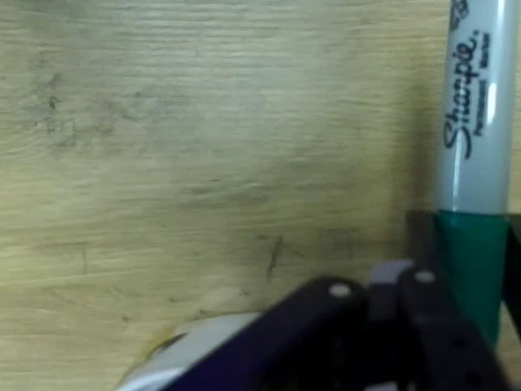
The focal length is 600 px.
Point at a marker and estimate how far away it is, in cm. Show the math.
Position in the image: (479, 92)
Endpoints: (443, 119), (512, 123)
Size in the image = sqrt((512 - 443)^2 + (123 - 119)^2) = 69 px
Actual size ≈ 1.9 cm
Depth = focal length * actual size / size in the image = 600 * 1.9 / 69 = 16.5 cm
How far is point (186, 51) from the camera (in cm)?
26.3
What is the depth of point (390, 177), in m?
0.287
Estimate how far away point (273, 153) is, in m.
0.277
